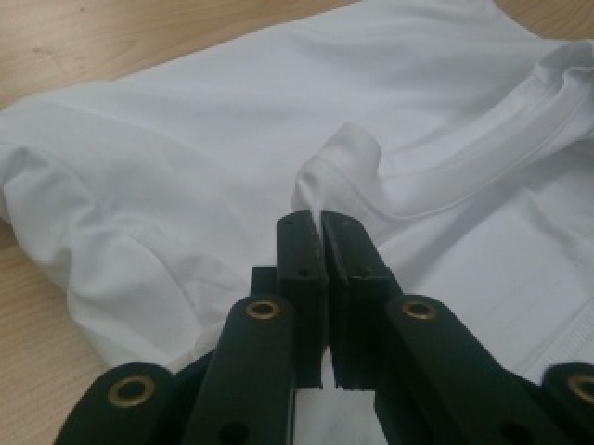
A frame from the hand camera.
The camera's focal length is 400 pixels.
| dist point (138, 271) to point (262, 303) (centimetres) | 6 |
| point (43, 356) distance from point (310, 28) (centimetres) | 21 |
| point (138, 271) camera range (centimetres) | 12 |
| distance to point (90, 136) minus distance to point (262, 303) (centimetres) | 9 |
